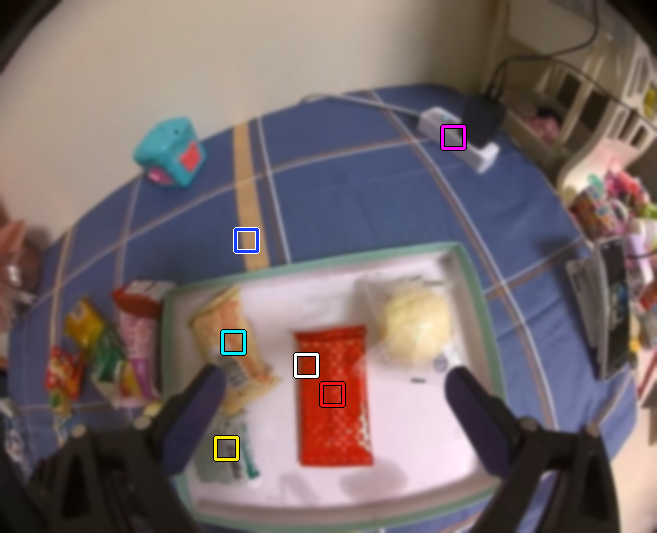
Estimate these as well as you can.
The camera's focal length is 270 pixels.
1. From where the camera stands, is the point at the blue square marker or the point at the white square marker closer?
point at the white square marker
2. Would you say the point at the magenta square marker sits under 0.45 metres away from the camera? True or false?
True.
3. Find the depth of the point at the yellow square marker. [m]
0.17
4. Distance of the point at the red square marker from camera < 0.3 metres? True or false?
True.
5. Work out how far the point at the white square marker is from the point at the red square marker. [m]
0.03
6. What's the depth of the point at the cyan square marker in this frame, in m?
0.20
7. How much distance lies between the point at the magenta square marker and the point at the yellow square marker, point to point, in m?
0.42
